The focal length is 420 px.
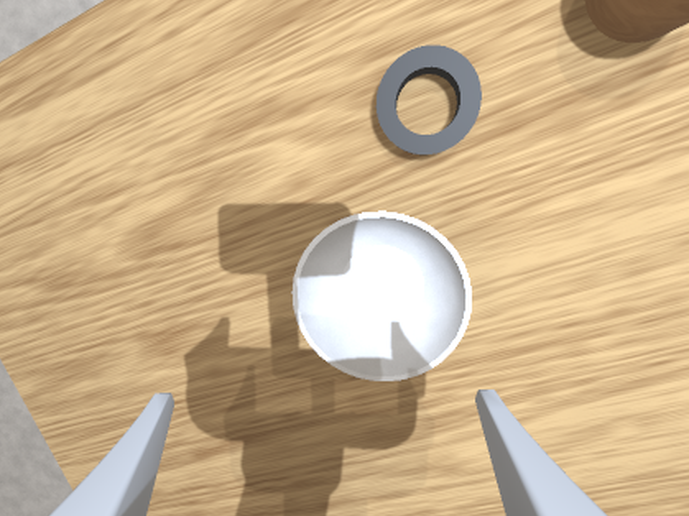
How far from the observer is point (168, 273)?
0.28 meters

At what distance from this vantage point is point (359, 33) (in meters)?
0.23

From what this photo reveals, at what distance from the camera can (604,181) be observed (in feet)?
0.76

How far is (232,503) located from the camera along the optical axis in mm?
317

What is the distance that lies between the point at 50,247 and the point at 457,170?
0.28 m

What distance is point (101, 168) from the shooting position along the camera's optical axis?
0.886 ft

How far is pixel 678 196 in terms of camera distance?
227 millimetres

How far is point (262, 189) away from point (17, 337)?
230 mm

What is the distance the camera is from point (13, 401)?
4.944 feet

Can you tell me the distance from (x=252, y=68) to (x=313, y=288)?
0.13 m

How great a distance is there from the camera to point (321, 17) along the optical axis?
0.760ft

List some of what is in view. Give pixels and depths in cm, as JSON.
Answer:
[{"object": "bowl", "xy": [382, 296], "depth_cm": 25.8}]

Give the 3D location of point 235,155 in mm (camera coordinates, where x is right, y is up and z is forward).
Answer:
(-67, 62, 255)

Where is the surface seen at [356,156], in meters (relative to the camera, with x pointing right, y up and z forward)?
(0.005, 0.058, 0.246)
